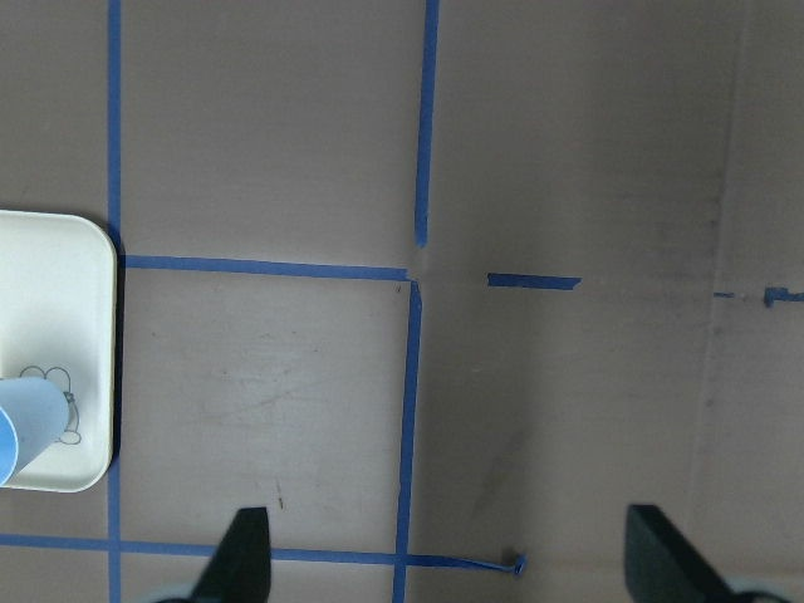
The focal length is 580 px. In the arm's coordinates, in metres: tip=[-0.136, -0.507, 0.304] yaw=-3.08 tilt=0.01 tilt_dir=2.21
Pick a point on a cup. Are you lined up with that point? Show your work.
Cup: at (34, 411)
Where the gripper would land: (418, 332)
Offset right in the image ~ -0.279 m
Offset up in the image ~ -0.047 m
Image right, in the arm's axes = (cos(yaw), sin(yaw)) = (cos(-3.08), sin(-3.08)) = (-0.998, -0.062)
Image up, in the arm's axes = (-sin(yaw), cos(yaw)) = (0.062, -0.998)
Move = offset right * image right + offset up * image up = -0.279 * (-0.998, -0.062) + (-0.047) * (0.062, -0.998) = (0.276, 0.064) m
New position = tip + move = (-0.136, -0.507) + (0.276, 0.064) = (0.140, -0.443) m
Length of the move = sqrt(0.276**2 + 0.064**2) = 0.283 m
Lined up (within 0.02 m)? 0.283 >= 0.02, so no
